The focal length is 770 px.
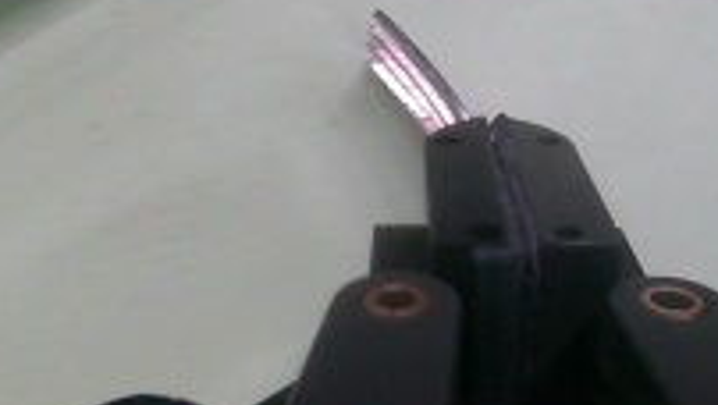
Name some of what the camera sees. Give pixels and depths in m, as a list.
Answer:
- thin shiny metal blade (406, 76): 0.133 m

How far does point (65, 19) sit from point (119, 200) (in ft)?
0.100

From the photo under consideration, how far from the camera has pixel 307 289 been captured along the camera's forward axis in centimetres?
12.3

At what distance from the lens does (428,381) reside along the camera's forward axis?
0.216ft

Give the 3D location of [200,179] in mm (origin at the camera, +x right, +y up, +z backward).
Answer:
(-25, 3, -125)

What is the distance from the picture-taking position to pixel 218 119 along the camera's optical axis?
0.127 m

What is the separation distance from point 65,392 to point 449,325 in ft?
0.222

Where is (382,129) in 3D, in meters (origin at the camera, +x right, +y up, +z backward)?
(0.004, 0.012, -0.131)

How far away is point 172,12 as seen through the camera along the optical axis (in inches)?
5.14

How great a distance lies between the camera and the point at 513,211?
0.293 ft

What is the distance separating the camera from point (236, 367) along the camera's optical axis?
11.9 centimetres

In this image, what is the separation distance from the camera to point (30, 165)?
4.80 inches

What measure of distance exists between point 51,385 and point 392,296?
0.062m

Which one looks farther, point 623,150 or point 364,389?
point 623,150

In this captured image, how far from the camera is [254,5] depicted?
133 millimetres

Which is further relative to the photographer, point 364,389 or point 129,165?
point 129,165

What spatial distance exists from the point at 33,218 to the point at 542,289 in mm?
78
